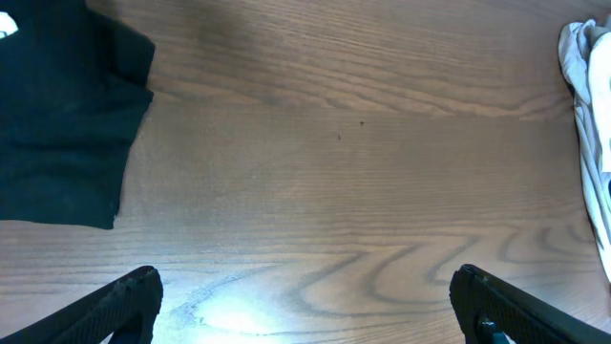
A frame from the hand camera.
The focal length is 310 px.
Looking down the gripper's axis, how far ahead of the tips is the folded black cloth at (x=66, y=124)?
0.161 m or so.
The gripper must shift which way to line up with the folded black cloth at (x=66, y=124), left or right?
Left!
